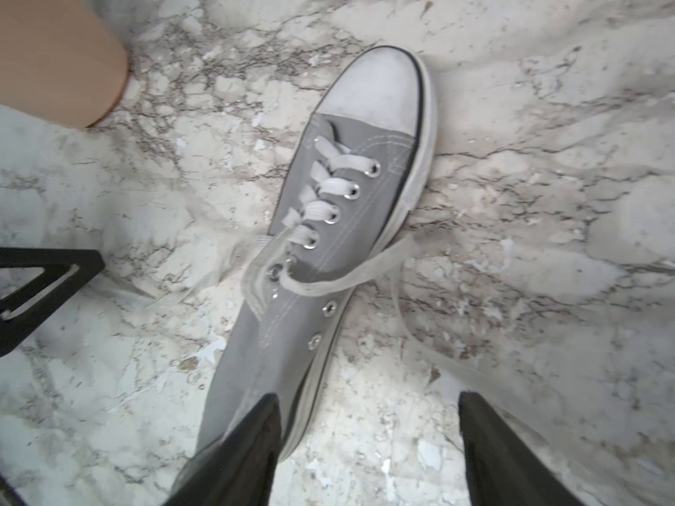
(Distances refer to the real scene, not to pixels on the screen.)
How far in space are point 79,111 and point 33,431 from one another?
0.915ft

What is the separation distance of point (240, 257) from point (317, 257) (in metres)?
0.104

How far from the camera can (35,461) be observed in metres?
0.263

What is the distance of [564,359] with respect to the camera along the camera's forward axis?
13.8 cm

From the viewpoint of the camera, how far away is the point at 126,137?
12.09 inches

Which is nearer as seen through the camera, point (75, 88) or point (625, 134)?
point (625, 134)

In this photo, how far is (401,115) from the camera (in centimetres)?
15.4

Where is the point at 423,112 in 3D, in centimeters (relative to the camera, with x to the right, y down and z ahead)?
(5.0, -7.5, 15.7)

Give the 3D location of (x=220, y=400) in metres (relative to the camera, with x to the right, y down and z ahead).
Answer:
(-0.061, 0.073, 0.158)

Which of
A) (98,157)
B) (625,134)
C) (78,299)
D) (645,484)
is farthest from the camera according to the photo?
(98,157)

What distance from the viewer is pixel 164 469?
215 mm

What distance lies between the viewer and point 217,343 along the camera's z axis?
8.61 inches

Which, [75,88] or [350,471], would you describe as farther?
[75,88]

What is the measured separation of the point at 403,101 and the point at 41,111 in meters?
0.350

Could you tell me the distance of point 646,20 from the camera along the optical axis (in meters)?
0.152

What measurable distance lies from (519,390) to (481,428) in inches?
3.50

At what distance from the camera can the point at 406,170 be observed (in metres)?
0.156
